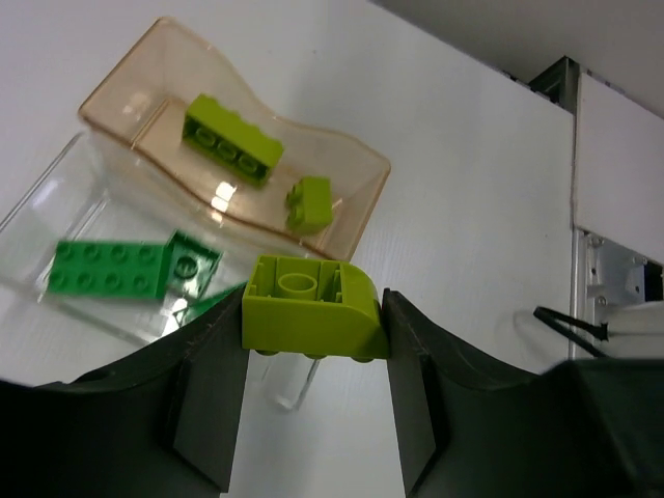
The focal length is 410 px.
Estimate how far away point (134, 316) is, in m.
0.243
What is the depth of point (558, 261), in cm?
38.5
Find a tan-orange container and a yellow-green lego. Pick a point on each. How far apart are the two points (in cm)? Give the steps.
Tan-orange container: at (363, 198), depth ≈ 27.2 cm
Yellow-green lego: at (312, 307), depth ≈ 12.4 cm
Gap across the image ≈ 5.7 cm
Depth gap = 27.2 - 12.4 = 14.8 cm
Straight-line distance = √(gap across the image² + depth gap²) = √(5.7² + 14.8²) = 15.9 cm
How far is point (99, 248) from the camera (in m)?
0.223
